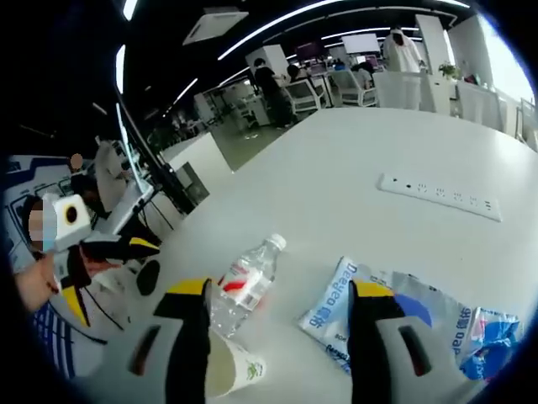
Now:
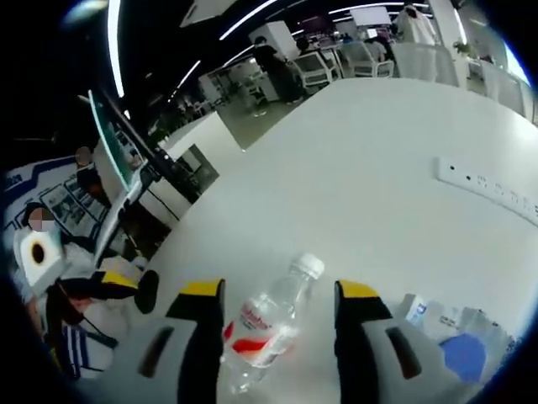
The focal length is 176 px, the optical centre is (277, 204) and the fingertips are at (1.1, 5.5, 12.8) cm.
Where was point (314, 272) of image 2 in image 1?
[279, 244]
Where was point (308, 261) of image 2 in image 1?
[275, 236]
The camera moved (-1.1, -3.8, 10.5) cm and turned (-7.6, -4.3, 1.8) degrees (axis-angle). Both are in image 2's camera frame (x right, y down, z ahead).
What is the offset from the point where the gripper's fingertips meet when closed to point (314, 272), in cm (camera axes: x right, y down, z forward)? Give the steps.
Same point in image 1: (279, 244)
Lens distortion: small
With the camera's turn undone = (279, 244) rotated by (7.6, 4.3, -1.8) degrees = (293, 220)
Parallax in y = 220 - 272 = -52 px
Pixels from centre = 220 - 204 = 16 px
Depth = (focal length * move down - pixels from centre * move ahead) / parallax = (176 * (-3.8) - 16 * 10.5) / (-52) = (-668.8 - 168) / (-52) = -836.8 / (-52) = 16.1 cm
Right of the camera ≈ 3.7 cm
Down from the camera ≈ 6.7 cm
Offset = (right, down, depth) - fingertips = (3.7, 6.7, 16.1) - (1.1, 5.5, 12.8) = (2.6, 1.2, 3.3) cm
Between the fingers? no
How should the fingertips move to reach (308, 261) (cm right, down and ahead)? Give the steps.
Same point in image 1: (275, 236)
Lens distortion: small
With the camera's turn undone = (275, 236) rotated by (7.6, 4.3, -1.8) degrees = (289, 212)
Parallax in y = 212 - 261 = -49 px
Pixels from centre = 212 - 204 = 8 px
Depth = (focal length * move down - pixels from centre * move ahead) / parallax = (176 * (-3.8) - 8 * 10.5) / (-49) = (-668.8 - 84) / (-49) = -752.8 / (-49) = 15.4 cm
Right of the camera ≈ 2.8 cm
Down from the camera ≈ 5.2 cm
Offset = (right, down, depth) - fingertips = (2.8, 5.2, 15.4) - (1.1, 5.5, 12.8) = (1.7, -0.3, 2.6) cm
Between the fingers? no
